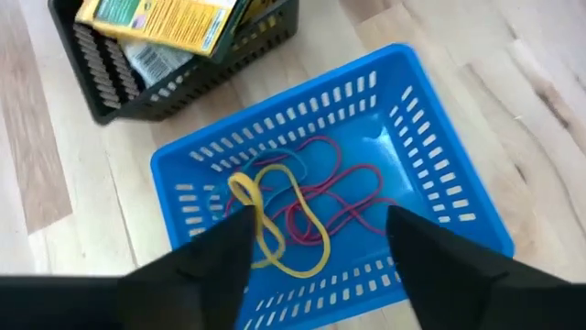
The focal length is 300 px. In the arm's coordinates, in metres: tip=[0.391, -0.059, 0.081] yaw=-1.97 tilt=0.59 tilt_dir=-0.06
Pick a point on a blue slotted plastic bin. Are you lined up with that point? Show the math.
Blue slotted plastic bin: pixel (369, 105)
Going straight down, the gripper lands at: (338, 220)
Gap right in the picture ≈ 0.023 m
Gap up in the picture ≈ 0.072 m
Picture right, in the arm's axes = (cos(yaw), sin(yaw)) = (cos(-1.97), sin(-1.97)) = (-0.389, -0.921)
Picture up, in the arm's axes = (-sin(yaw), cos(yaw)) = (0.921, -0.389)
Move = gap right * picture right + gap up * picture up = 0.023 * (-0.389, -0.921) + 0.072 * (0.921, -0.389) = (0.057, -0.049) m
Target = tip + move = (0.391, -0.059) + (0.057, -0.049) = (0.448, -0.108) m
Distance to move = sqrt(0.057^2 + (-0.049)^2) = 0.075 m
Lined up (within 0.02 m)? 0.075 >= 0.02, so no
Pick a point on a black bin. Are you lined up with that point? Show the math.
Black bin: pixel (119, 92)
Going straight down, the gripper lands at: (338, 220)
Gap right in the picture ≈ -0.152 m
Gap up in the picture ≈ 0.090 m
Picture right, in the arm's axes = (cos(yaw), sin(yaw)) = (cos(-1.97), sin(-1.97)) = (-0.389, -0.921)
Picture up, in the arm's axes = (-sin(yaw), cos(yaw)) = (0.921, -0.389)
Move = gap right * picture right + gap up * picture up = -0.152 * (-0.389, -0.921) + 0.090 * (0.921, -0.389) = (0.142, 0.105) m
Target = tip + move = (0.391, -0.059) + (0.142, 0.105) = (0.533, 0.046) m
Distance to move = sqrt(0.142^2 + 0.105^2) = 0.177 m
Lined up (within 0.02 m)? 0.177 >= 0.02, so no
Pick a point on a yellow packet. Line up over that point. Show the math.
Yellow packet: pixel (181, 24)
Going straight down, the gripper lands at: (338, 220)
Gap right in the picture ≈ -0.081 m
Gap up in the picture ≈ 0.108 m
Picture right, in the arm's axes = (cos(yaw), sin(yaw)) = (cos(-1.97), sin(-1.97)) = (-0.389, -0.921)
Picture up, in the arm's axes = (-sin(yaw), cos(yaw)) = (0.921, -0.389)
Move = gap right * picture right + gap up * picture up = -0.081 * (-0.389, -0.921) + 0.108 * (0.921, -0.389) = (0.131, 0.033) m
Target = tip + move = (0.391, -0.059) + (0.131, 0.033) = (0.522, -0.026) m
Distance to move = sqrt(0.131^2 + 0.033^2) = 0.135 m
Already lined up (within 0.02 m)? 0.135 >= 0.02, so no
